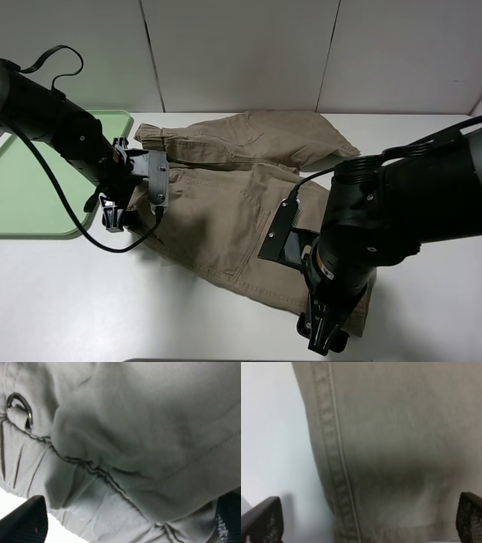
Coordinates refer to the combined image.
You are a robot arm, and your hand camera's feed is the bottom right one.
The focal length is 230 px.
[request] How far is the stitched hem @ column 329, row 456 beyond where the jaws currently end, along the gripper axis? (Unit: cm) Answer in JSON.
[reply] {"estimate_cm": 1.3}
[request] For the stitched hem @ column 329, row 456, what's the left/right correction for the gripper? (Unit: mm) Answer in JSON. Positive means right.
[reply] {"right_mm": -21}
